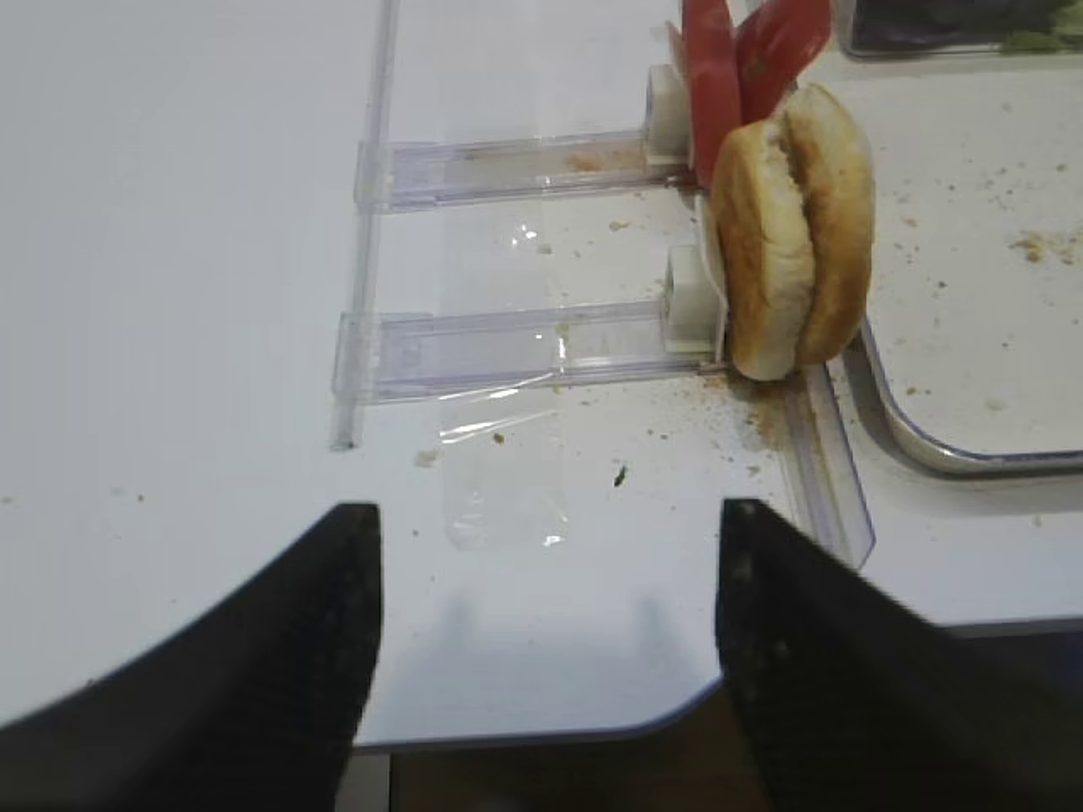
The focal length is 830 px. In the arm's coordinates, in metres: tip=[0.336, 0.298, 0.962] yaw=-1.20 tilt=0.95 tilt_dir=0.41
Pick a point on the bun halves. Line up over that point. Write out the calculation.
Bun halves: at (794, 229)
Where the gripper would land: (572, 740)
Gap right in the picture ≈ 0.072 m
Gap up in the picture ≈ 0.128 m
Picture right, in the arm's axes = (cos(yaw), sin(yaw)) = (cos(-1.20), sin(-1.20)) = (0.362, -0.932)
Picture up, in the arm's axes = (-sin(yaw), cos(yaw)) = (0.932, 0.362)
Move = gap right × picture right + gap up × picture up = 0.072 × (0.362, -0.932) + 0.128 × (0.932, 0.362) = (0.145, -0.021) m
Target = tip + move = (0.336, 0.298) + (0.145, -0.021) = (0.481, 0.277) m
Distance to move = √(0.145² + (-0.021)²) = 0.147 m
Lined up before the move (within 0.02 m)? 0.147 ≥ 0.02, so no
